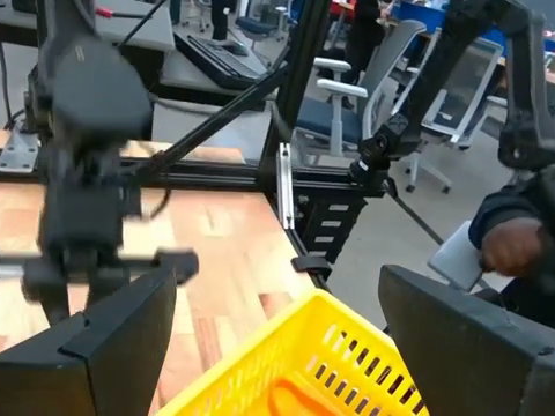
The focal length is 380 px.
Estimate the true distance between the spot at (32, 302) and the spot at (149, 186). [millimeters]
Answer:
Around 393 mm
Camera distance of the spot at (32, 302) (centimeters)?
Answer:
Around 24.9 cm
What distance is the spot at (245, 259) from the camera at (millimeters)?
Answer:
Around 542 mm
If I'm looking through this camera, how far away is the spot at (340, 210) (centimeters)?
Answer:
Around 80.0 cm
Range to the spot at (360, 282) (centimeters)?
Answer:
Around 188.9 cm
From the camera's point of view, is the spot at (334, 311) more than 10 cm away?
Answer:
Yes
